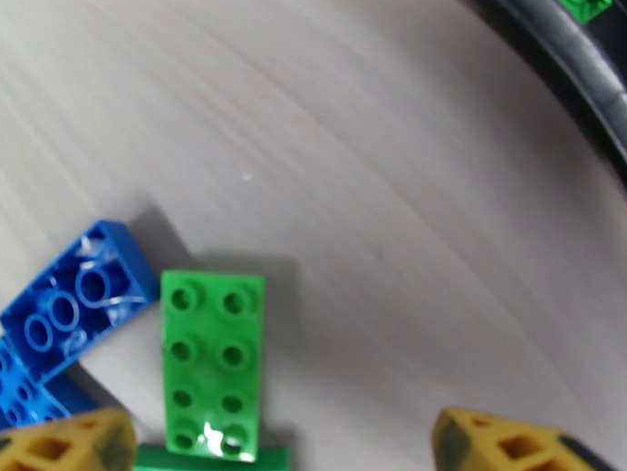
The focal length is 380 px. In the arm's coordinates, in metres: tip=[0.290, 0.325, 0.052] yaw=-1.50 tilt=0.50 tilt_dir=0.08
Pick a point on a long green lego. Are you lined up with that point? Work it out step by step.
Long green lego: at (211, 362)
Going straight down, the gripper lands at: (294, 385)
Error right in the image ≈ -0.026 m
Error up in the image ≈ 0.015 m
Image right, in the arm's axes = (cos(yaw), sin(yaw)) = (cos(-1.50), sin(-1.50)) = (0.071, -0.997)
Image up, in the arm's axes = (-sin(yaw), cos(yaw)) = (0.997, 0.071)
Move = error right × image right + error up × image up = -0.026 × (0.071, -0.997) + 0.015 × (0.997, 0.071) = (0.013, 0.027) m
Goal = tip + move = (0.290, 0.325) + (0.013, 0.027) = (0.303, 0.352) m
Distance to move = √(0.013² + 0.027²) = 0.030 m
Lined up (within 0.02 m)? 0.030 ≥ 0.02, so no
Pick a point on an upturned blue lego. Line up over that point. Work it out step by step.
Upturned blue lego: at (78, 300)
Going straight down, the gripper lands at: (294, 385)
Error right in the image ≈ -0.074 m
Error up in the image ≈ 0.032 m
Image right, in the arm's axes = (cos(yaw), sin(yaw)) = (cos(-1.50), sin(-1.50)) = (0.071, -0.997)
Image up, in the arm's axes = (-sin(yaw), cos(yaw)) = (0.997, 0.071)
Move = error right × image right + error up × image up = -0.074 × (0.071, -0.997) + 0.032 × (0.997, 0.071) = (0.027, 0.076) m
Goal = tip + move = (0.290, 0.325) + (0.027, 0.076) = (0.317, 0.401) m
Distance to move = √(0.027² + 0.076²) = 0.081 m
Lined up before moving (within 0.02 m)? 0.081 ≥ 0.02, so no
